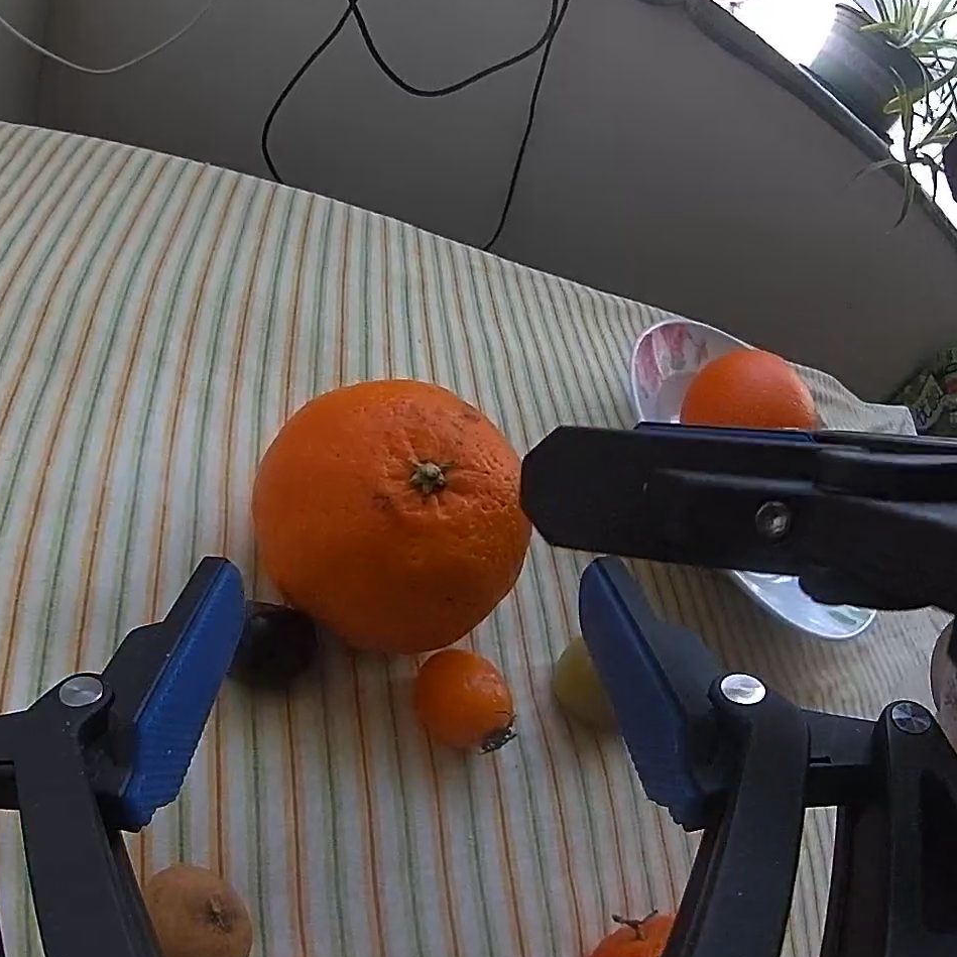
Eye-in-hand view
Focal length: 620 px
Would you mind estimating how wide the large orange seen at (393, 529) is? Roughly 69 millimeters.
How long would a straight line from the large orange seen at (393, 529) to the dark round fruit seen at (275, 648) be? Just about 43 millimeters.
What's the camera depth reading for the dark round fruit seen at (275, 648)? I'd estimate 140 millimeters.
